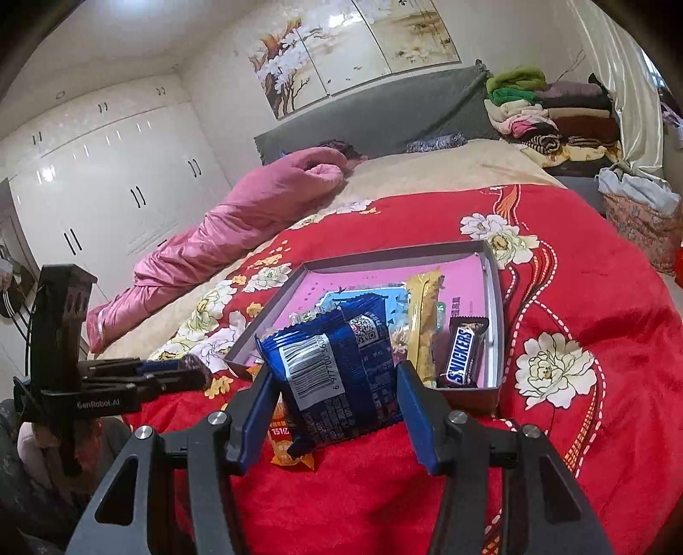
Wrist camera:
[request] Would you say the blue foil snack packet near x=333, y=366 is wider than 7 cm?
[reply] No
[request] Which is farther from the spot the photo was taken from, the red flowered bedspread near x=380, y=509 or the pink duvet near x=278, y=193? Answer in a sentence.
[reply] I think the pink duvet.
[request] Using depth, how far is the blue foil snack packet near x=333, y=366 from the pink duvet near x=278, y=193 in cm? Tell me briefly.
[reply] Roughly 85.0 cm in a straight line.
